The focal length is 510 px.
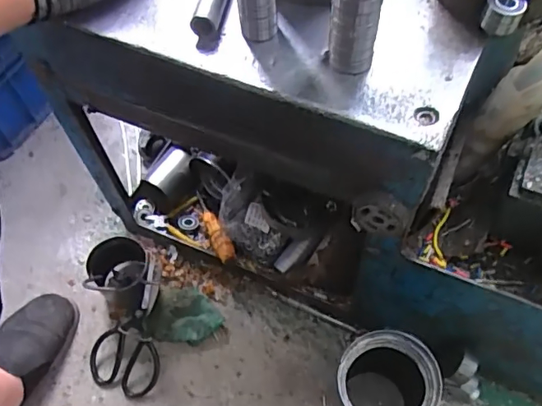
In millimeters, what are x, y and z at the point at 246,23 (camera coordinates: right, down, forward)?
(-21, -155, 461)

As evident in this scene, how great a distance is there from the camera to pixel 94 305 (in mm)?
815

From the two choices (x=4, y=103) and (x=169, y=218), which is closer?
(x=169, y=218)

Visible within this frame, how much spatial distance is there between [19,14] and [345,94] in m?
0.28

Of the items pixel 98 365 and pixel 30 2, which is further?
pixel 98 365

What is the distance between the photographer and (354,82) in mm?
447

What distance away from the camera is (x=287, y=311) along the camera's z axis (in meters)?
0.79

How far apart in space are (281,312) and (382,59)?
458mm

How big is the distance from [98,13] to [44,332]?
485 millimetres

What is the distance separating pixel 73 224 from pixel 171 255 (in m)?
0.20

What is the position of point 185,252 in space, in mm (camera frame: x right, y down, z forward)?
(-141, 84, 841)

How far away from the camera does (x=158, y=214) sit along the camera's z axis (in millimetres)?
869

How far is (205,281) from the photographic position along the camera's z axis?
0.83 metres

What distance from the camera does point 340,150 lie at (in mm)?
451

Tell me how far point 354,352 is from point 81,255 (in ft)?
1.70

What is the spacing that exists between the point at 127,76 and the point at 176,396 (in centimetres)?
46.4

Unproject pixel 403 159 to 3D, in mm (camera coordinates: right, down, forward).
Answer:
(110, -35, 420)

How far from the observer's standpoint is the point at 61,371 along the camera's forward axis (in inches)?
30.22

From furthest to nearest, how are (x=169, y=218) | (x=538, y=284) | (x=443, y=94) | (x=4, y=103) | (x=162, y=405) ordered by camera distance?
(x=4, y=103)
(x=169, y=218)
(x=162, y=405)
(x=538, y=284)
(x=443, y=94)

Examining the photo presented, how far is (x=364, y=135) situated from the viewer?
42.4 centimetres

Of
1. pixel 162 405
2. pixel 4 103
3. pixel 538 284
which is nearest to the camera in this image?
pixel 538 284

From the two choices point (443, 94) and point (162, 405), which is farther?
point (162, 405)

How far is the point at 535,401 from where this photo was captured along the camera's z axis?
0.70 meters
